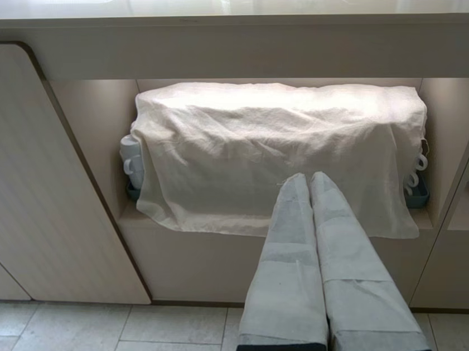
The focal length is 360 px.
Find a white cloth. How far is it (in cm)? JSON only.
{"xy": [228, 135], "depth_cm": 90.2}
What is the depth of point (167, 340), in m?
1.140
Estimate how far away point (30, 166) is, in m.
0.799
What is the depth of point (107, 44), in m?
0.612
